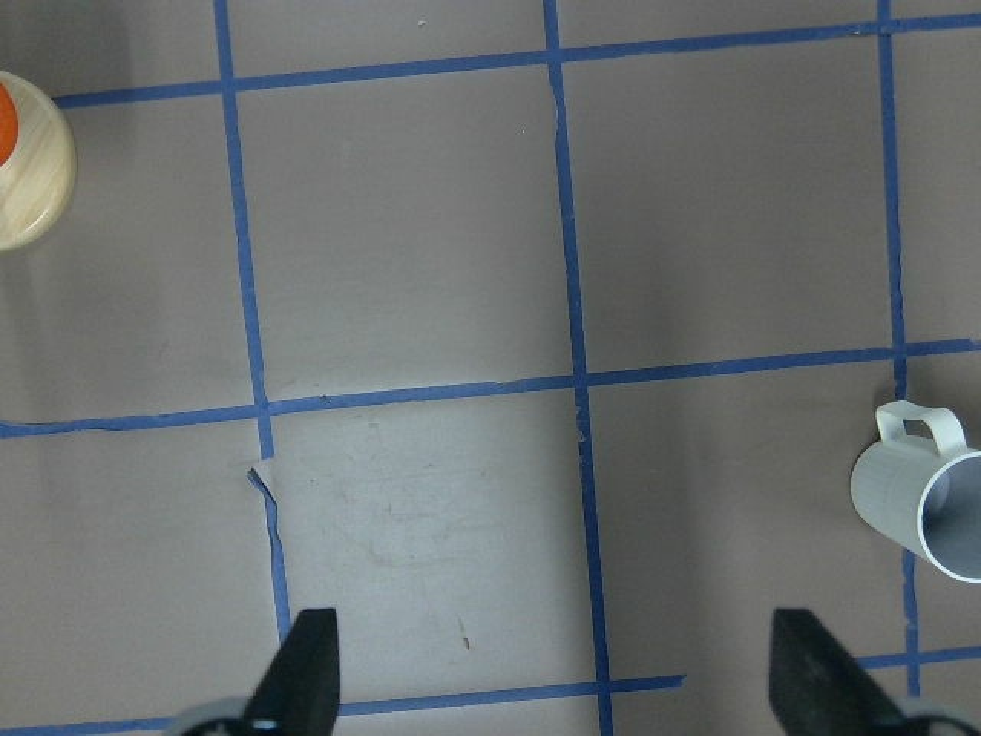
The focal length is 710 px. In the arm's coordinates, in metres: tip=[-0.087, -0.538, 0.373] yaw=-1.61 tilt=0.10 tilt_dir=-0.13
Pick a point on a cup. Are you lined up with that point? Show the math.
Cup: pixel (914, 483)
Spot straight below the gripper: (511, 439)
Error right in the picture: about 0.260 m
Error up in the picture: about -0.025 m
Picture right, in the arm's axes = (cos(yaw), sin(yaw)) = (cos(-1.61), sin(-1.61)) = (-0.039, -0.999)
Picture up, in the arm's axes = (-sin(yaw), cos(yaw)) = (0.999, -0.039)
Move = error right * picture right + error up * picture up = 0.260 * (-0.039, -0.999) + (-0.025) * (0.999, -0.039) = (-0.035, -0.259) m
Goal = tip + move = (-0.087, -0.538) + (-0.035, -0.259) = (-0.122, -0.797) m
Length of the move = sqrt((-0.035)^2 + (-0.259)^2) = 0.261 m
Lined up (within 0.02 m)? 0.261 >= 0.02, so no
